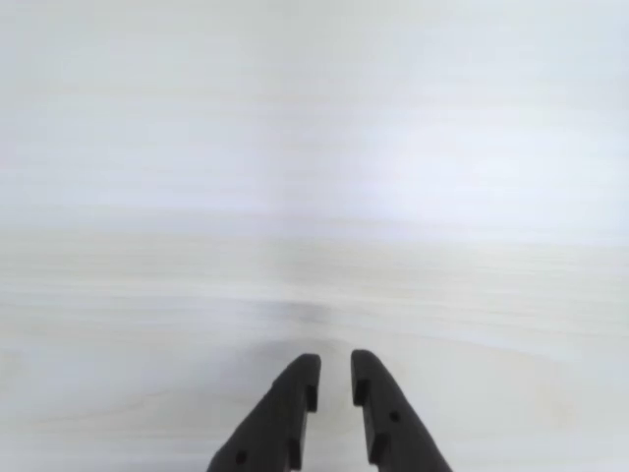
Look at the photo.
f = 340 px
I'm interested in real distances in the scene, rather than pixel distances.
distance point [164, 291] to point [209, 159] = 2 in
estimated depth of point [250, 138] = 5 in
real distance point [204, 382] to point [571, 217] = 6 in
